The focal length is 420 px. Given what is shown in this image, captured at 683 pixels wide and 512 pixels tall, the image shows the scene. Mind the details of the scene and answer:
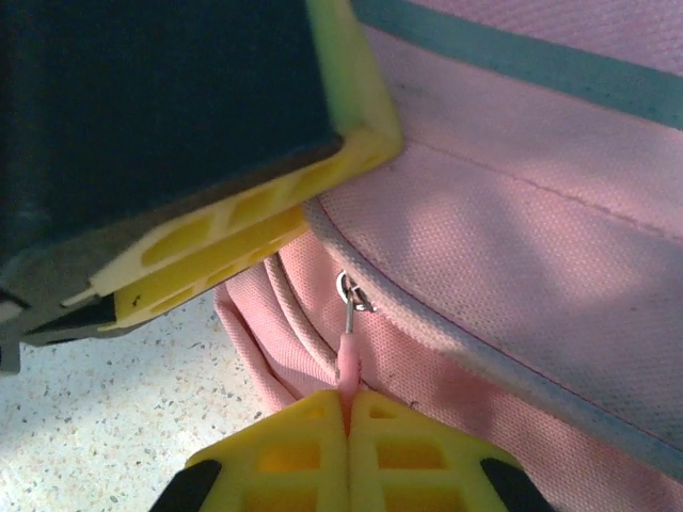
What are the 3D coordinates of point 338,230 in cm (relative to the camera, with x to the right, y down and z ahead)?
(-0.1, -0.6, 8.8)

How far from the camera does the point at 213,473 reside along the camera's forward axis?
6.0 cm

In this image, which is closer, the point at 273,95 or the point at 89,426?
the point at 273,95

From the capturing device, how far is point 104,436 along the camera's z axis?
0.209 metres

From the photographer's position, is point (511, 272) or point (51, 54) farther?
point (511, 272)

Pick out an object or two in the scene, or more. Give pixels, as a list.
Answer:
- bag (534, 213)

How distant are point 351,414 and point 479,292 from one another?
0.034 meters

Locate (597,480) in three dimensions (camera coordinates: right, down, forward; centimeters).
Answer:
(5.8, 5.1, 9.5)

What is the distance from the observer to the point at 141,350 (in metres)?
0.217

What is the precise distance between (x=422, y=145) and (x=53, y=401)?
0.233 metres

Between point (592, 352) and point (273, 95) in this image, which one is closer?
point (273, 95)

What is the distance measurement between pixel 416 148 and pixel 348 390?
5.6 cm

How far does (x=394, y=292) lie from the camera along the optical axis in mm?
82

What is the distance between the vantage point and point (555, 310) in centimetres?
7.9

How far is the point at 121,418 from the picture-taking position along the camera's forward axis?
0.210m

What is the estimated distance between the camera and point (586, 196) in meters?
0.087

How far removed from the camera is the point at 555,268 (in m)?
0.083
